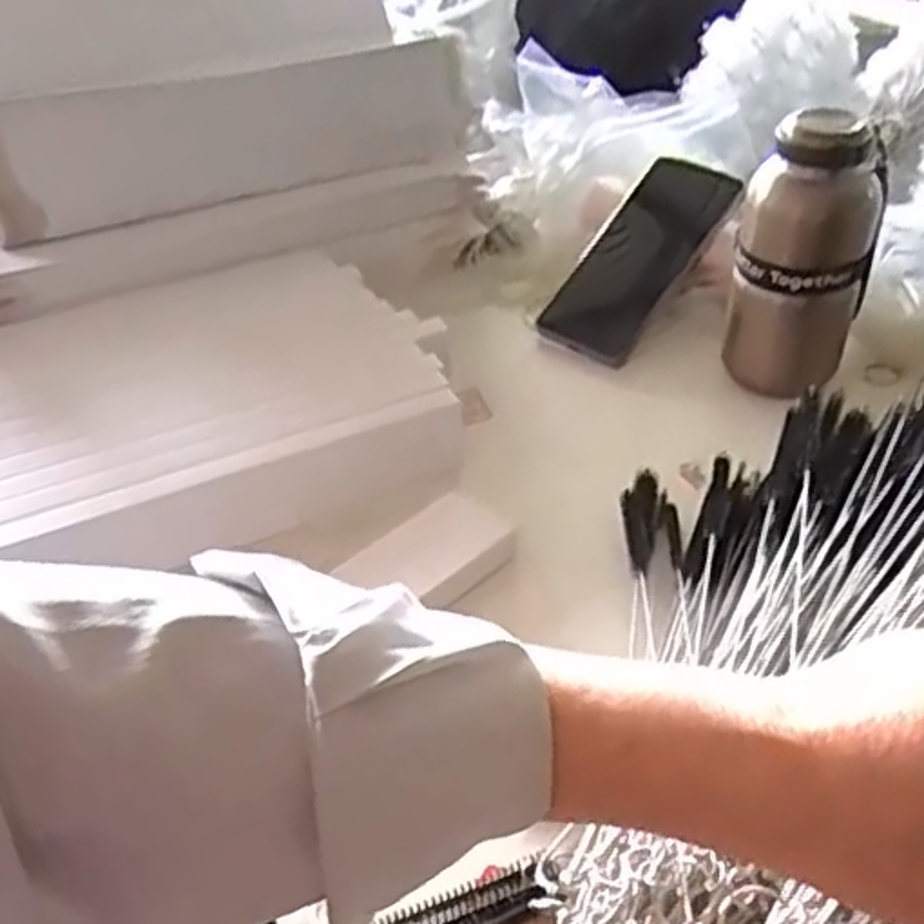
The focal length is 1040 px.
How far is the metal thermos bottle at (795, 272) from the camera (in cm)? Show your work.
Endpoints: (837, 108), (768, 398)
Real size ≈ 18.6 cm
Apparent size = sqrt((837 - 768)^2 + (398 - 108)^2) = 298 px
Depth = focal length * real size / apparent size = 1040 * 18.6 / 298 = 64.9 cm
